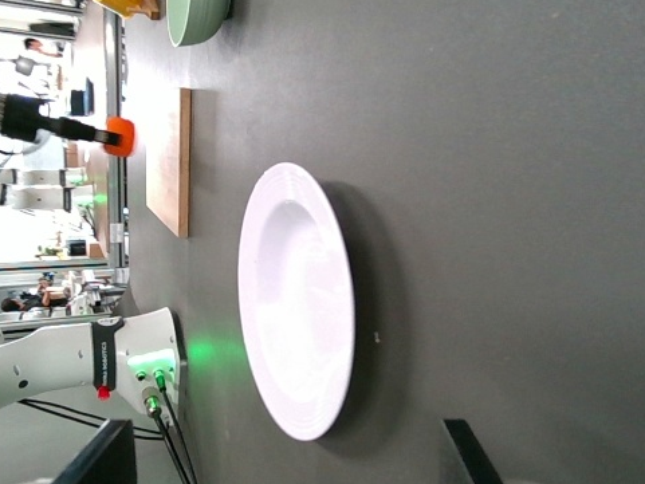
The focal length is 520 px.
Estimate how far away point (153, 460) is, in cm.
93.5
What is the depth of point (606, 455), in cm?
21.3
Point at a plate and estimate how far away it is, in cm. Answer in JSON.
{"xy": [297, 295], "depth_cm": 45.7}
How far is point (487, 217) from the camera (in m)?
0.267
